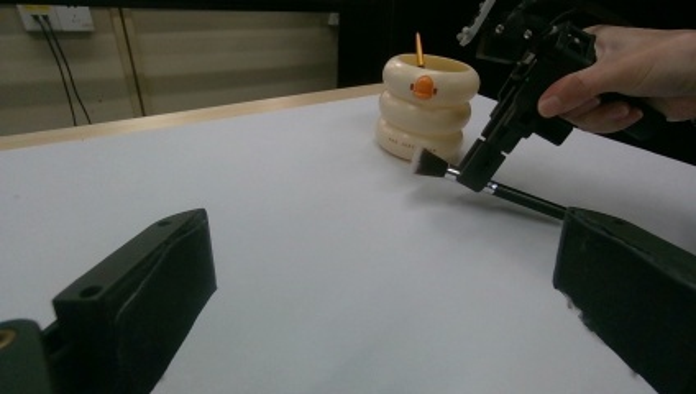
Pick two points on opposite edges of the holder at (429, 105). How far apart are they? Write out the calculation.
Real size ≈ 9.7 cm
Opposite edges: (379, 102), (470, 113)
Size in the image = √((470 - 379)² + (113 - 102)²) = 92 px
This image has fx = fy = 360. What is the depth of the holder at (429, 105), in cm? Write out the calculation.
Depth = focal length × real size / size in the image = 360 × 9.7 / 92 = 38.0 cm
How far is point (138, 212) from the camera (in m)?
0.273
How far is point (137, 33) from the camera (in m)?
1.268
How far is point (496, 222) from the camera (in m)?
0.311
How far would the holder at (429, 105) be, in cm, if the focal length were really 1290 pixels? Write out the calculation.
Depth = focal length × real size / size in the image = 1290 × 9.7 / 92 = 136.0 cm
